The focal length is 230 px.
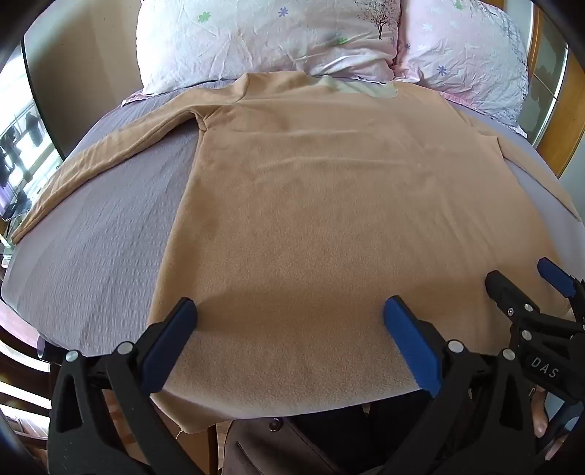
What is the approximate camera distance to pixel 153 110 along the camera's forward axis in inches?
10.69

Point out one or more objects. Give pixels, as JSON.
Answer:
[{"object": "grey-purple bedsheet", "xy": [92, 263]}]

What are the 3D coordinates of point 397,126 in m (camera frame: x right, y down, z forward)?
(0.127, -0.133, 0.214)

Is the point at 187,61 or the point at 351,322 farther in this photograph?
the point at 187,61

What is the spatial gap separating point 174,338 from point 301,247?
84mm

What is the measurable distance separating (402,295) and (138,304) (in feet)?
0.509

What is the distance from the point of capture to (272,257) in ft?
0.411

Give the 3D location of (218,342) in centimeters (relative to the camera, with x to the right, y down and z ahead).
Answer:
(-3.5, 5.1, 9.9)

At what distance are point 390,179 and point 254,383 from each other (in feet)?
0.556

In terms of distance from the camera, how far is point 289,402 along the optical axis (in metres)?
0.084

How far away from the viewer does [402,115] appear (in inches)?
9.25

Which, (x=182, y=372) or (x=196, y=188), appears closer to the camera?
(x=182, y=372)

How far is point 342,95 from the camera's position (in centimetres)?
26.3

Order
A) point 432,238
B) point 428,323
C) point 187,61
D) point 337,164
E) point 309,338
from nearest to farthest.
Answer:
point 428,323 < point 309,338 < point 432,238 < point 337,164 < point 187,61

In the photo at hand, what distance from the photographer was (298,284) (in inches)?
4.60

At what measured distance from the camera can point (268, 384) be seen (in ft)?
0.291

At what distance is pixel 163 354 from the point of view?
2.73 inches

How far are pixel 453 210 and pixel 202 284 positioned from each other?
194 millimetres
